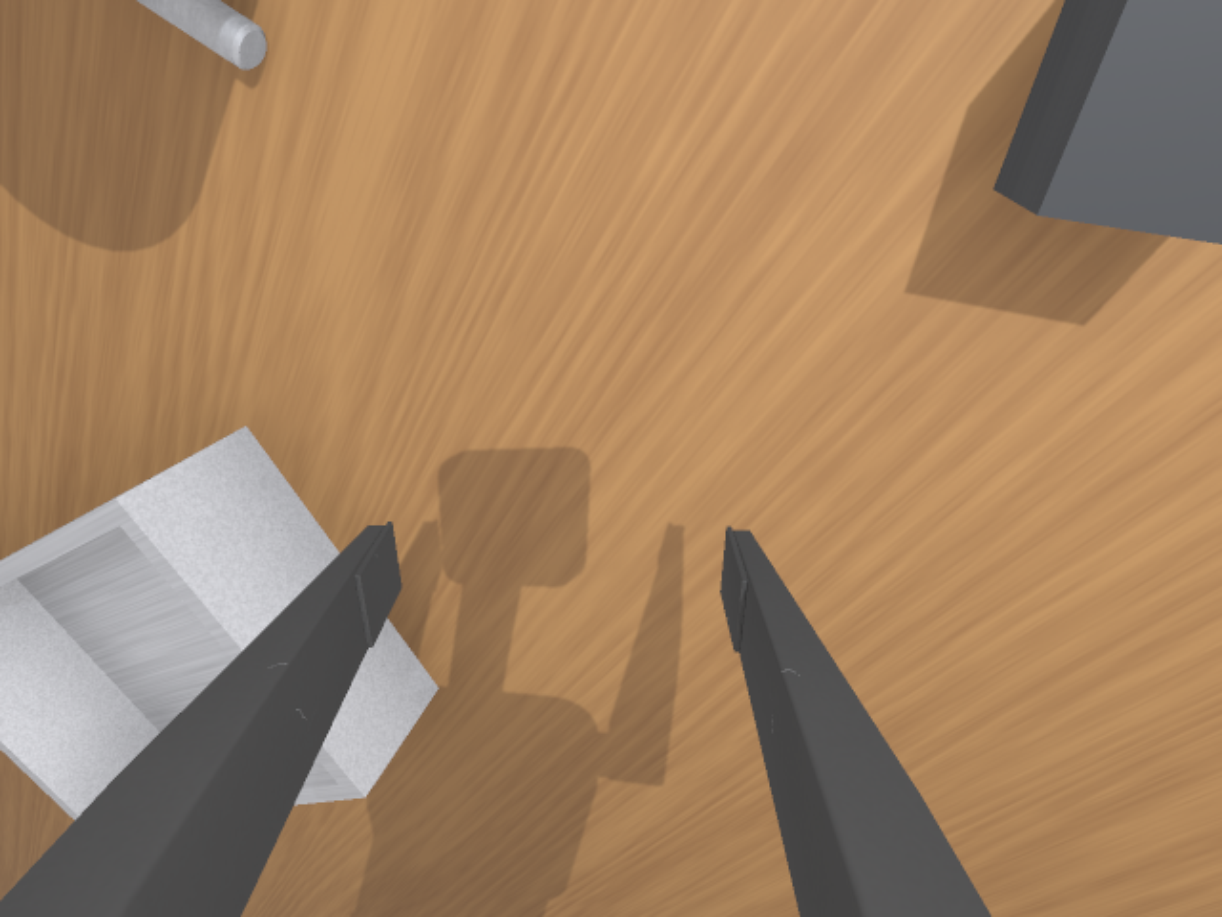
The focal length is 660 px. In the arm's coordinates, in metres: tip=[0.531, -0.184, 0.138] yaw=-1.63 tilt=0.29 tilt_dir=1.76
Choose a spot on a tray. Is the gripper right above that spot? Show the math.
Tray: at (144, 646)
Spot straight below the gripper: (635, 432)
Offset right in the picture: about -0.220 m
Offset up in the picture: about -0.138 m
Picture right, in the arm's axes = (cos(yaw), sin(yaw)) = (cos(-1.63), sin(-1.63)) = (-0.059, -0.998)
Picture up, in the arm's axes = (-sin(yaw), cos(yaw)) = (0.998, -0.059)
Move = offset right * picture right + offset up * picture up = -0.220 * (-0.059, -0.998) + (-0.138) * (0.998, -0.059) = (-0.125, 0.228) m
Target = tip + move = (0.531, -0.184) + (-0.125, 0.228) = (0.406, 0.044) m
Length of the move = sqrt((-0.125)^2 + 0.228^2) = 0.260 m
Lined up (within 0.02 m)? 0.260 >= 0.02, so no
